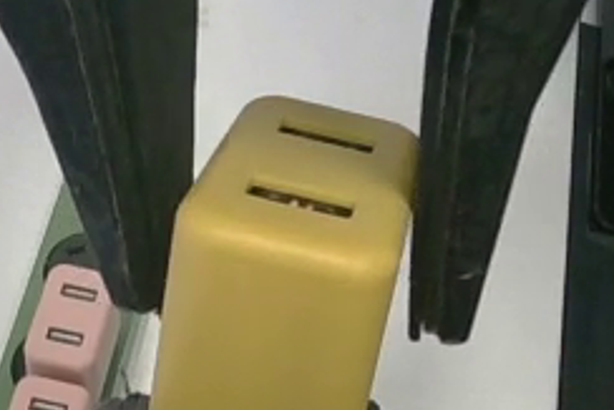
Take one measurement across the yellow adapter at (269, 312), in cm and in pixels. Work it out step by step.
True span ≈ 2.5 cm
Edge pixels: (168, 289), (381, 338)
Span in pixels = √((381 − 168)² + (338 − 289)²) = 219 px
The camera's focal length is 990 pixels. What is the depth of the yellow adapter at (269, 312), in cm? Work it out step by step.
Distance from the camera = focal length × true span ÷ span in pixels = 990 × 2.5 ÷ 219 = 11.3 cm
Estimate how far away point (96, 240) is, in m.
0.126
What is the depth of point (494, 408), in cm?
44.3
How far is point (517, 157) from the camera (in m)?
0.110
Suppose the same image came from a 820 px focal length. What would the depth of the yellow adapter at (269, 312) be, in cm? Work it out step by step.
Distance from the camera = focal length × true span ÷ span in pixels = 820 × 2.5 ÷ 219 = 9.4 cm
